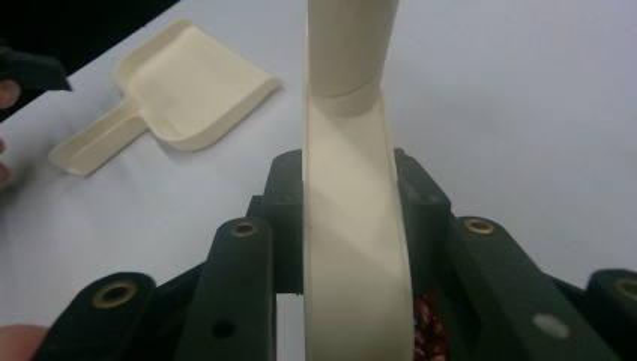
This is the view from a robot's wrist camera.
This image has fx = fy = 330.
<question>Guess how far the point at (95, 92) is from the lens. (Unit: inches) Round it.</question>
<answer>14 inches.</answer>
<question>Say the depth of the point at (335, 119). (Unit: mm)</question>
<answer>98 millimeters.</answer>
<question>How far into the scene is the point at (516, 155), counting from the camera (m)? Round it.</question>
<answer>0.19 meters.</answer>
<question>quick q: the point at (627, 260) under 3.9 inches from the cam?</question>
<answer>No.</answer>
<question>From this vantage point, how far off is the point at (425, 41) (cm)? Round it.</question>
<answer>26 centimeters.</answer>
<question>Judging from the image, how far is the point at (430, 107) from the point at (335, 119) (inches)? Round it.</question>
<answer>6 inches.</answer>
